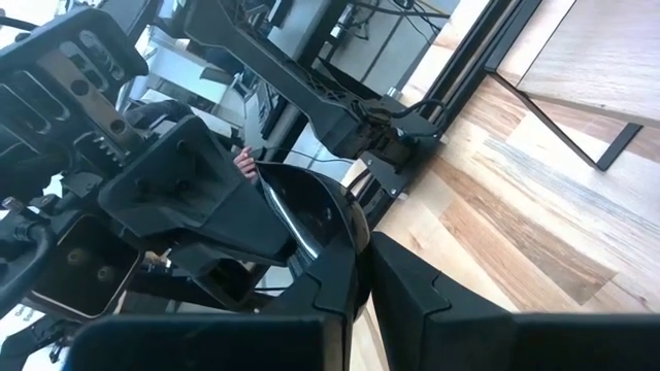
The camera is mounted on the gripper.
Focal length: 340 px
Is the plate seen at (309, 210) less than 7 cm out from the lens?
no
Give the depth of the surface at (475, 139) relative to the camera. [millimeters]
457 mm
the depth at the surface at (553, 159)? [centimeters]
35.7 cm
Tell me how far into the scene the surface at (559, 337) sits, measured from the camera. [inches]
1.4 in
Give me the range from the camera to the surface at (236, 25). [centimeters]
43.0 cm
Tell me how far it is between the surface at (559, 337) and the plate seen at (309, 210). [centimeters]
9.1 cm
